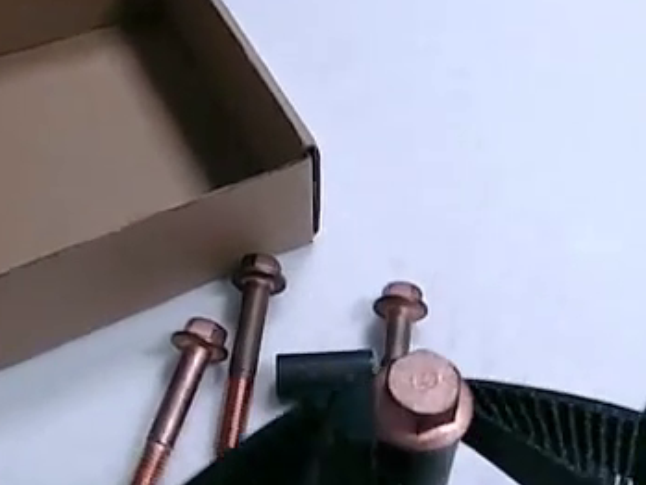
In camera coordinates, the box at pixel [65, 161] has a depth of 35.8 cm.
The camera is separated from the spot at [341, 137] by 37.1 cm.
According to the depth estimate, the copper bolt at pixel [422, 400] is 14.7 cm from the camera.
